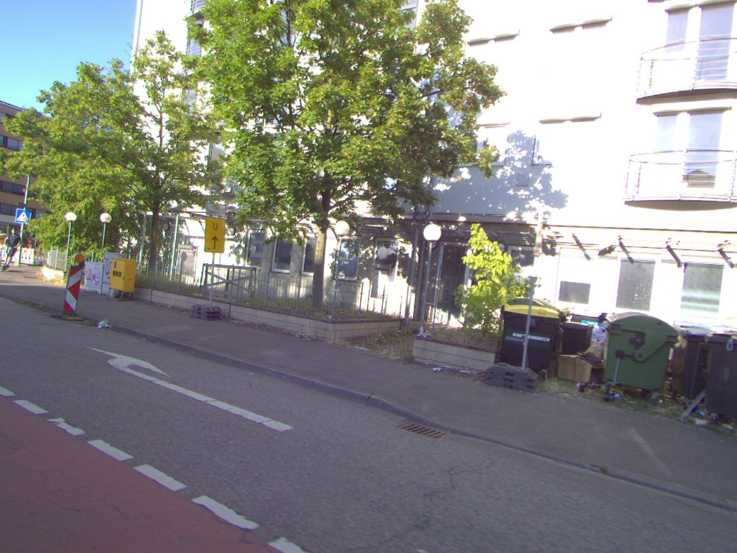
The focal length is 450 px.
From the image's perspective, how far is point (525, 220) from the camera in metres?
14.0

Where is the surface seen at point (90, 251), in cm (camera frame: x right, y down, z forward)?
(-1199, -101, 1970)

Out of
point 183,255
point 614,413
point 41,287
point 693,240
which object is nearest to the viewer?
point 614,413

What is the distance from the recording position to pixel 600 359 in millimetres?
8790

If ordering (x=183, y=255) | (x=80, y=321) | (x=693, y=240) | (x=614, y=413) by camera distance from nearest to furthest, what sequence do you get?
(x=614, y=413) → (x=80, y=321) → (x=693, y=240) → (x=183, y=255)

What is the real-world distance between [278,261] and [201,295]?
7.55 metres

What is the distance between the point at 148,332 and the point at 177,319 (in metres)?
2.21

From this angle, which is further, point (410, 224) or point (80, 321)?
point (410, 224)

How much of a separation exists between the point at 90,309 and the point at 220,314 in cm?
336

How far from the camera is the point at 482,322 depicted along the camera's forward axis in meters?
10.9

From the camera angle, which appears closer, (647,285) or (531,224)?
(647,285)

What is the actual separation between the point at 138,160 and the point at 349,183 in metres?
8.46

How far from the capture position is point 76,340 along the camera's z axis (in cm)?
815

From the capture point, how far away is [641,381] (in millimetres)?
7703

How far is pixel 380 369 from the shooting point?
27.2 feet

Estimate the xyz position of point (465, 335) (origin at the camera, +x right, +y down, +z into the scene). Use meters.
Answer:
(2.10, 1.24, 9.85)

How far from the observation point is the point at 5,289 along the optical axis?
14.4 metres

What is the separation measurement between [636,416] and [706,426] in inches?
35.5

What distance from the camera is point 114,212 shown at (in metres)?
19.5

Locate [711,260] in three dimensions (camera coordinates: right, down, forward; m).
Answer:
(8.99, -0.39, 11.89)

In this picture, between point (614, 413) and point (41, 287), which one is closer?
point (614, 413)

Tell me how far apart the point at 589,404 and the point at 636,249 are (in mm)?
7236

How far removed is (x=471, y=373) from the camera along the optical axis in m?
8.54
